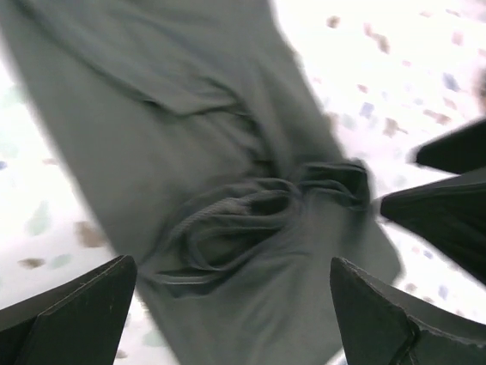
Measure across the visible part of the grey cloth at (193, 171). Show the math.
Physical size ≈ 19.8 cm
Edges: (101, 223), (314, 103)
Apparent size = √((314 - 101)² + (223 - 103)²) = 244 px
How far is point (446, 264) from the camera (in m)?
0.367
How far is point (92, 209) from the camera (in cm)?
22.1
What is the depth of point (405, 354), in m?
0.078
